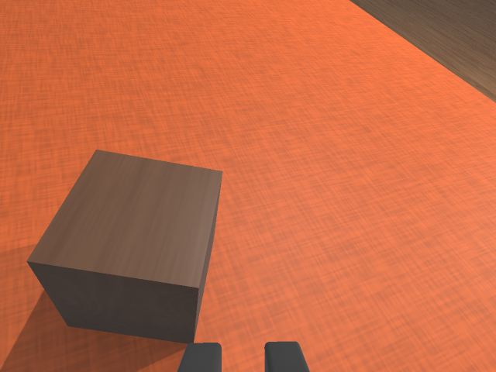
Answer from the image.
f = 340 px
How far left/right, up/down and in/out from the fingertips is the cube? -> 4.3 cm left, 3.5 cm up and 2.4 cm forward to get there.
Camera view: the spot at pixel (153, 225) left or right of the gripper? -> From what I can see, left.
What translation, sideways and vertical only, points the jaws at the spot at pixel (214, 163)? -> Go 2.2 cm left and 7.9 cm up.
